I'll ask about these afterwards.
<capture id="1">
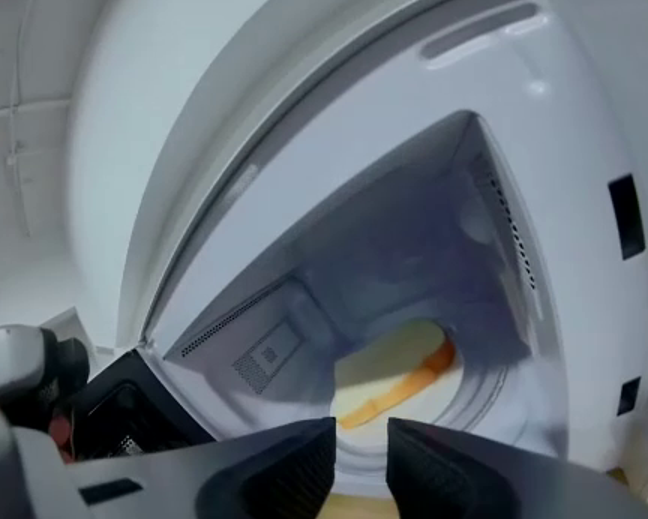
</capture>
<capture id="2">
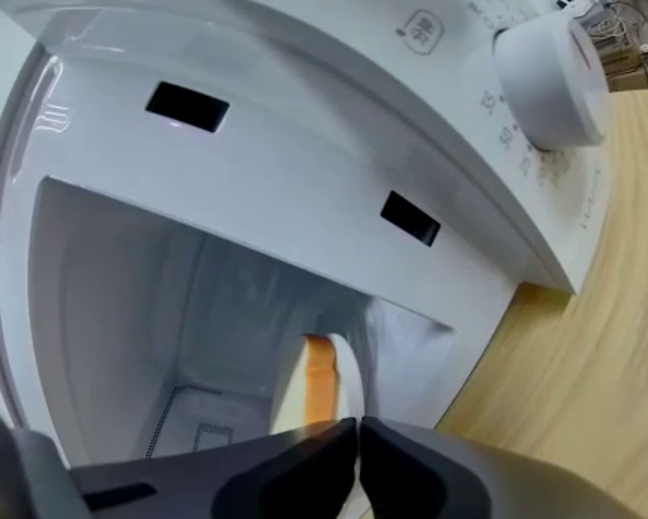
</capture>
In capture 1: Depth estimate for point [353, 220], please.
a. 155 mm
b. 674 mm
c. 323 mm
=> c.
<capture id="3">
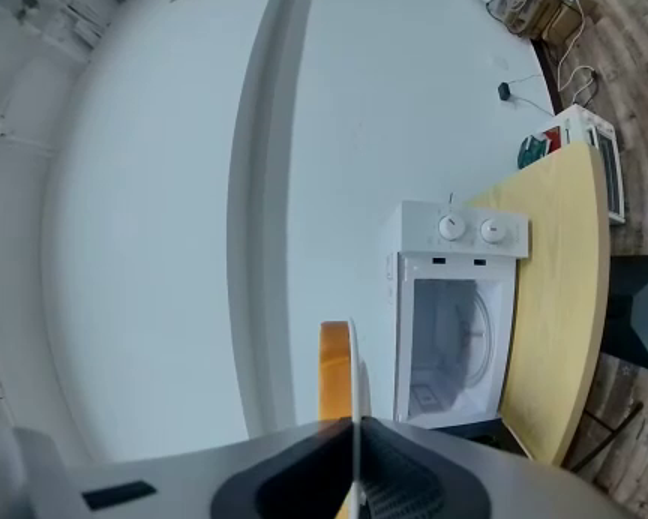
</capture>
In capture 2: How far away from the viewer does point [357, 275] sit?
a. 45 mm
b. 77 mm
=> b.
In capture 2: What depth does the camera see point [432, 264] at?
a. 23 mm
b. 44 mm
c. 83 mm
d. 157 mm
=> c.
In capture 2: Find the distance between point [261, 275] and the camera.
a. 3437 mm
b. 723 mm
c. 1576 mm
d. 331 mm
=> d.
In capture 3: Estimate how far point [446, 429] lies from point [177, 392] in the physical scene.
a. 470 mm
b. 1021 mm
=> b.
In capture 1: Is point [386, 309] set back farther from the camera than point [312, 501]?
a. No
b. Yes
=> b.
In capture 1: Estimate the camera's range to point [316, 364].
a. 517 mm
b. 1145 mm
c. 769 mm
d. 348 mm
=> d.
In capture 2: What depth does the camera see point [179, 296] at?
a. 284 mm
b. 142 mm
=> a.
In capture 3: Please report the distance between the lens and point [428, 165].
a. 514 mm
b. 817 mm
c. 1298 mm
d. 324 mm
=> b.
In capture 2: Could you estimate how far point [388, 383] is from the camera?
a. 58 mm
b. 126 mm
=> b.
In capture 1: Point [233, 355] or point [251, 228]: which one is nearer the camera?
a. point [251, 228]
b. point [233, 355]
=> a.
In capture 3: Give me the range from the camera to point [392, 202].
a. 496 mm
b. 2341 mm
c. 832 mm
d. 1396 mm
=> c.
